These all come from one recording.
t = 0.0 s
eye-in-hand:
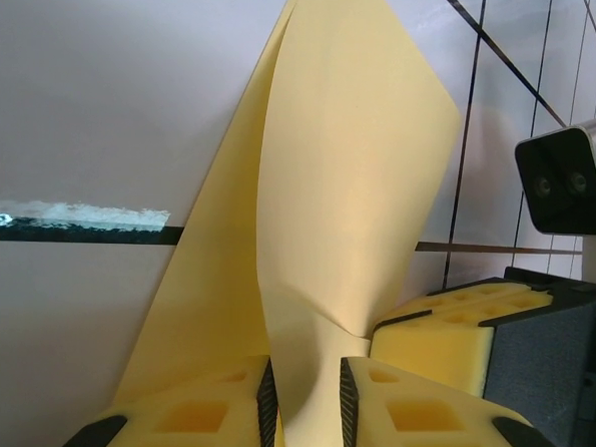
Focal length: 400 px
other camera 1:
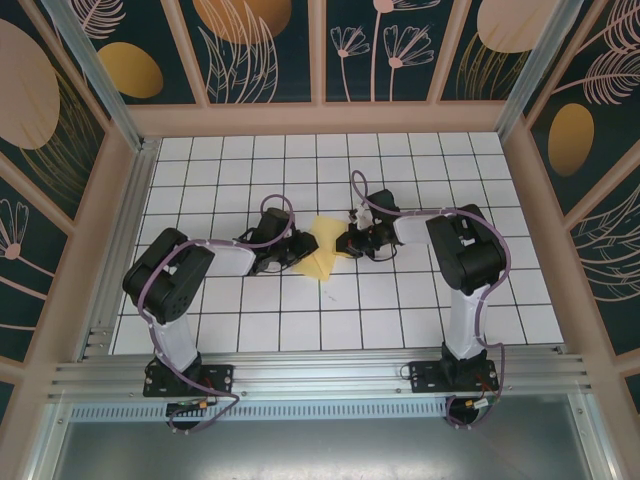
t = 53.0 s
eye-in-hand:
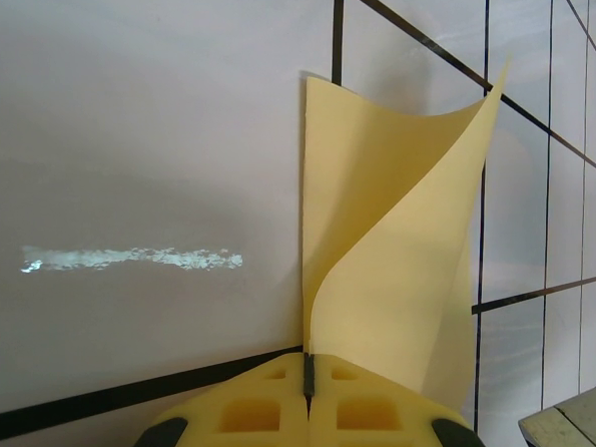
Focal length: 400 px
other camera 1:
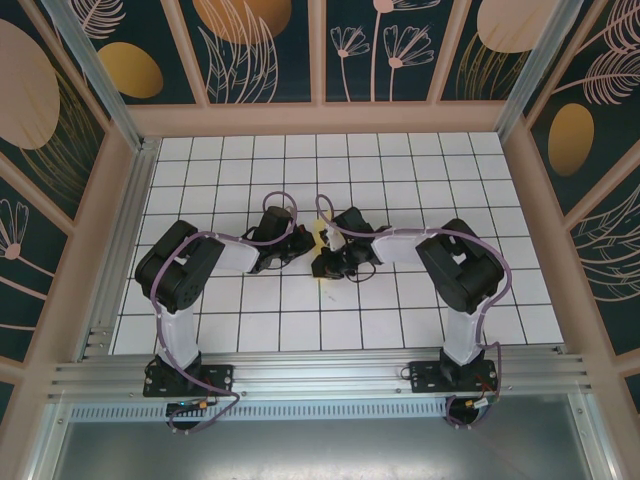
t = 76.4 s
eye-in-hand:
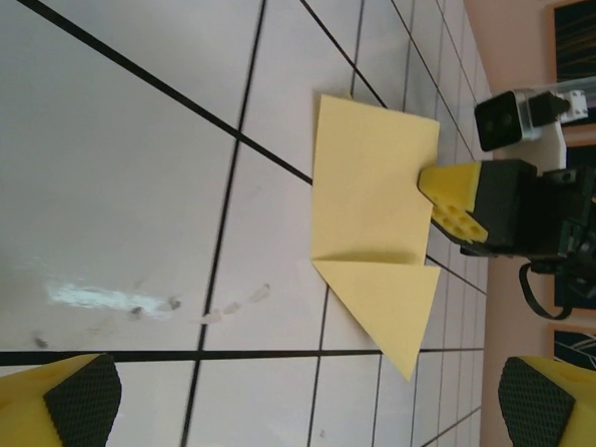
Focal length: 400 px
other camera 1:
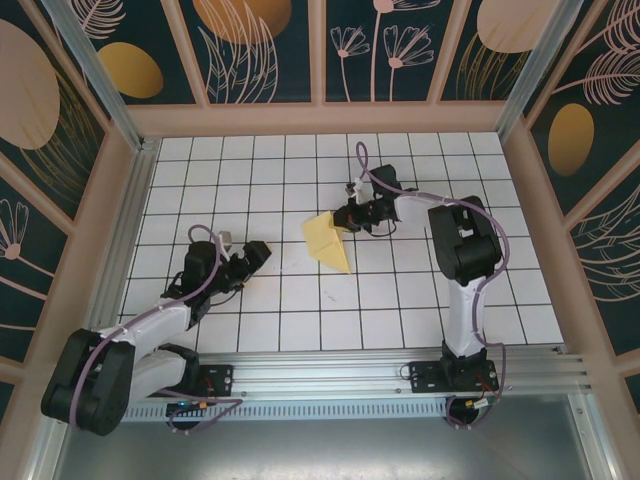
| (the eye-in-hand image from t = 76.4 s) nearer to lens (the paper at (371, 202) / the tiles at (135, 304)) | tiles |
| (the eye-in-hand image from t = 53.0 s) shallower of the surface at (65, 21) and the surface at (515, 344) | surface at (65, 21) |
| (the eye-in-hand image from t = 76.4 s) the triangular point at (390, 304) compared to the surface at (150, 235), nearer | surface at (150, 235) |
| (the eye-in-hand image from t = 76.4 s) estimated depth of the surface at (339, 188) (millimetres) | 250 |
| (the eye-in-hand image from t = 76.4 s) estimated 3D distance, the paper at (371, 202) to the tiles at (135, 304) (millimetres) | 165 |
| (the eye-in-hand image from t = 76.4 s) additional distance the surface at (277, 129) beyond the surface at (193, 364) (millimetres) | 48 |
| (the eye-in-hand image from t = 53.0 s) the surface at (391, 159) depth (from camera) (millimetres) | 118 |
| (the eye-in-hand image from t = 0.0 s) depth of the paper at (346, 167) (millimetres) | 122 |
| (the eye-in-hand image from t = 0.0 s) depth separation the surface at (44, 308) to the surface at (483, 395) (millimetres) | 48 |
